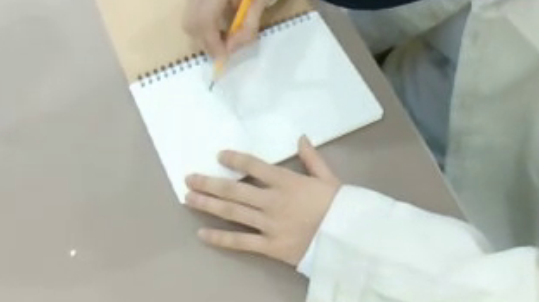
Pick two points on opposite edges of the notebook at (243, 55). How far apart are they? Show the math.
Physical size ≈ 21.1 cm
Endpoints: (133, 99), (326, 23)
Apparent size = √((326 - 133)² + (99 - 23)²) = 207 px
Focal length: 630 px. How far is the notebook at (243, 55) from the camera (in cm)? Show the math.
Depth = focal length · physical size / apparent size = 630 · 21.1 / 207 = 64.2 cm
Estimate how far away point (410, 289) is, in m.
0.484
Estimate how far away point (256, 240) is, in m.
0.520
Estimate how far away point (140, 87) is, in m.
0.588
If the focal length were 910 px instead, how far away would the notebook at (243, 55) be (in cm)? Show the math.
Depth = focal length · physical size / apparent size = 910 · 21.1 / 207 = 92.8 cm
